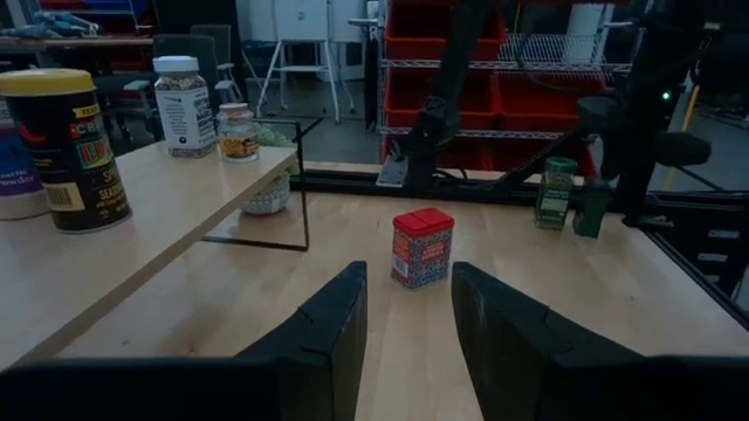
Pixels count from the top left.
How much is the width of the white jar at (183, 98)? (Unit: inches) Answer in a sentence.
The width of the white jar at (183, 98) is 2.1 inches.
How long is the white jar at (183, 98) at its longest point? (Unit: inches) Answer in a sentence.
From one end to the other, the white jar at (183, 98) is roughly 4.3 inches.
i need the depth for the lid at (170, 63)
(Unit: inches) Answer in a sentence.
In camera coordinates, the lid at (170, 63) has a depth of 15.7 inches.
